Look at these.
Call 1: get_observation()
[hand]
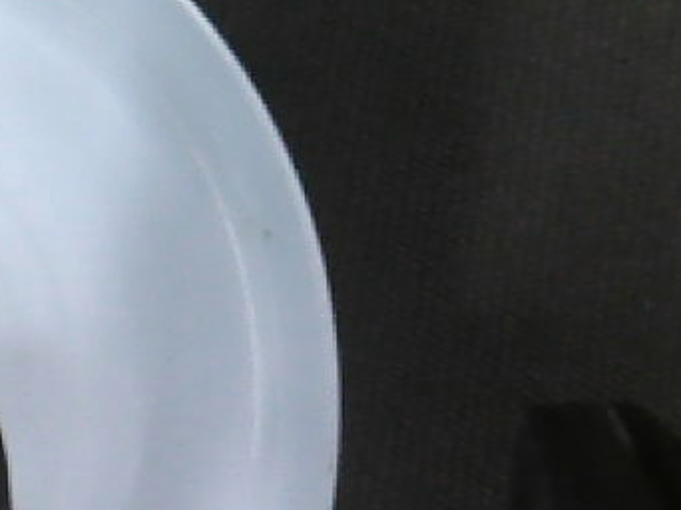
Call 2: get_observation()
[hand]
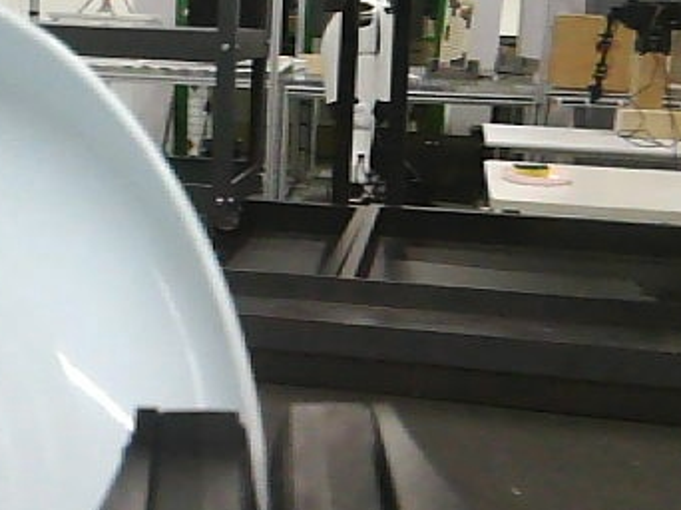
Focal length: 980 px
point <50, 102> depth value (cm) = 15.7
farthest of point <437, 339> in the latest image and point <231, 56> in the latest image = point <231, 56> in the latest image
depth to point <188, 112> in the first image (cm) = 15.5
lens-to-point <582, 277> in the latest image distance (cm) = 174.1
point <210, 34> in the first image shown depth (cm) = 15.3
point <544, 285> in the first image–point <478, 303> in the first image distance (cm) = 1.2
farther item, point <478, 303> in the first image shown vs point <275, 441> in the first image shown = point <478, 303> in the first image shown
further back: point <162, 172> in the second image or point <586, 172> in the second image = point <586, 172> in the second image
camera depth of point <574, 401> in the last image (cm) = 105.3
